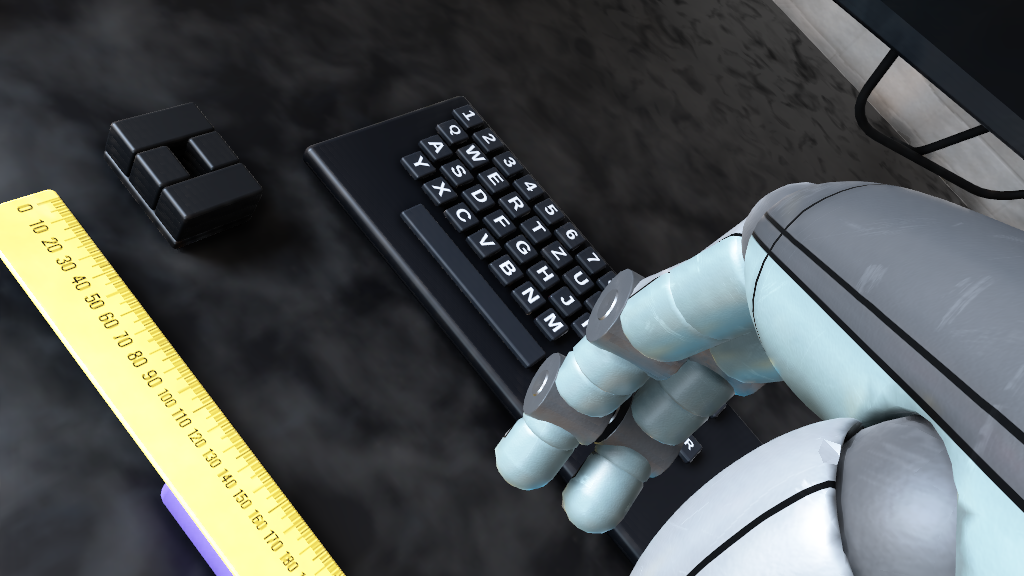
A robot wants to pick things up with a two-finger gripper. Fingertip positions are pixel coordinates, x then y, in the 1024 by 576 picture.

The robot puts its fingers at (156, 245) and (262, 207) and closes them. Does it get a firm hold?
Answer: Yes

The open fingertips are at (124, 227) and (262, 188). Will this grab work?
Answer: Yes

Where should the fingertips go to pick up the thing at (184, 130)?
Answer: [[105, 222], [253, 162]]

